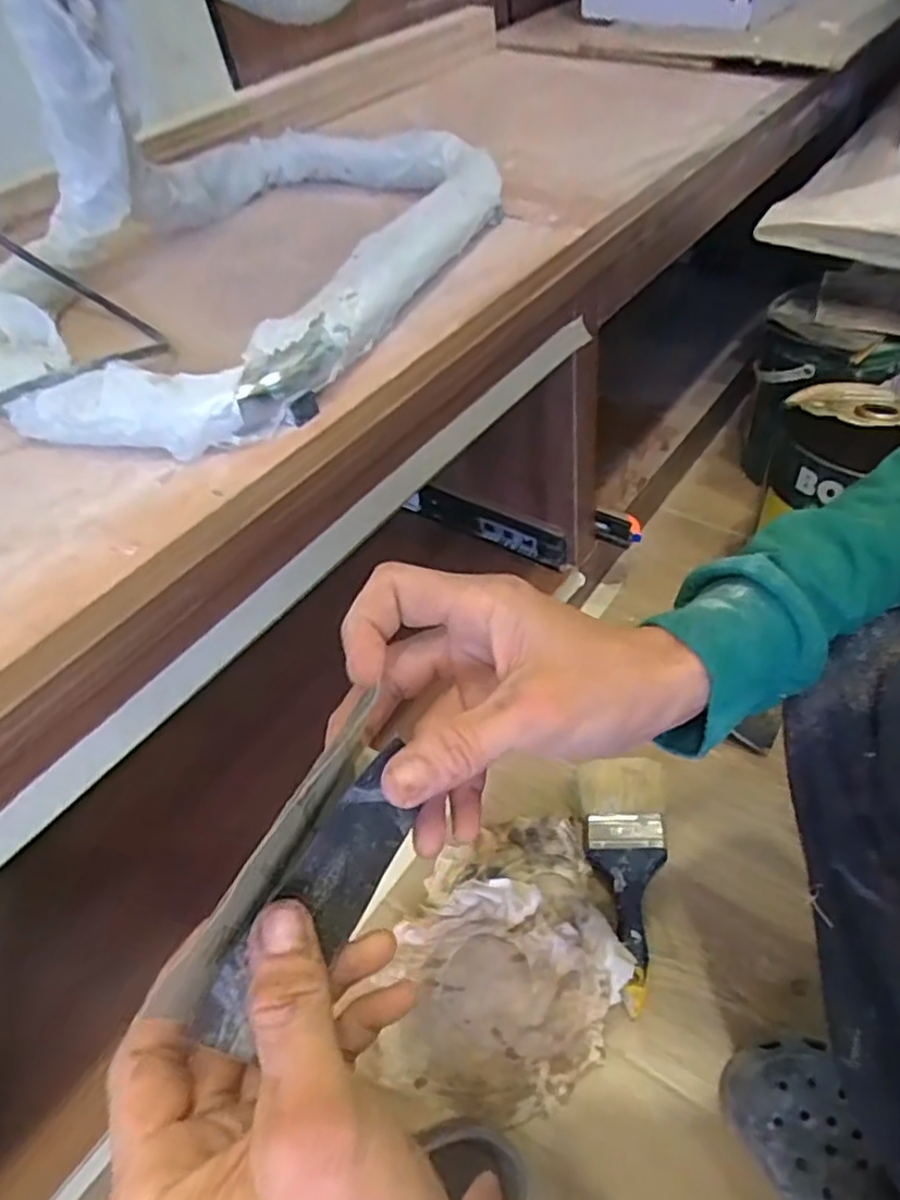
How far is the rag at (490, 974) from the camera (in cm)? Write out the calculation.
Endpoints: (505, 823), (505, 1130)
Physical size ≈ 25.1 cm
Size in the image = 1130 − 823 = 307 px
Focal length ≈ 690 px
Depth = focal length × physical size ÷ size in the image = 690 × 25.1 ÷ 307 = 56.4 cm
